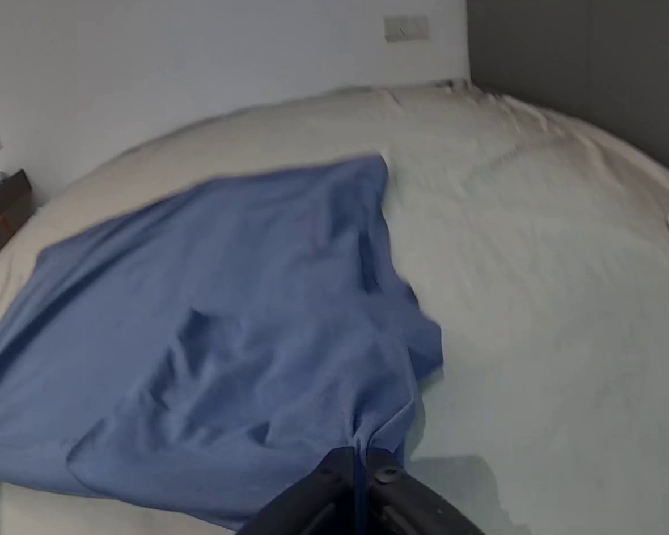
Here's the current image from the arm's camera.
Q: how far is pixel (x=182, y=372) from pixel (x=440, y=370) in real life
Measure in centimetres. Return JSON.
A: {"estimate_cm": 17.7}
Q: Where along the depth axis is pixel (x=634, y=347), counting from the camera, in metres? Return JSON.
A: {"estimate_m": 0.160}
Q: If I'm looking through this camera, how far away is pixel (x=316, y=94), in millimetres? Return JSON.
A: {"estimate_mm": 1222}
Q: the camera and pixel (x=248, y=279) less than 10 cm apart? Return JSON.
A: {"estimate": false}
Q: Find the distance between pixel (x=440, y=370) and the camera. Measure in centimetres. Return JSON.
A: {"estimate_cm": 18.7}
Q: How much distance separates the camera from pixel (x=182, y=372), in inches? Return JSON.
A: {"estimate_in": 8.1}
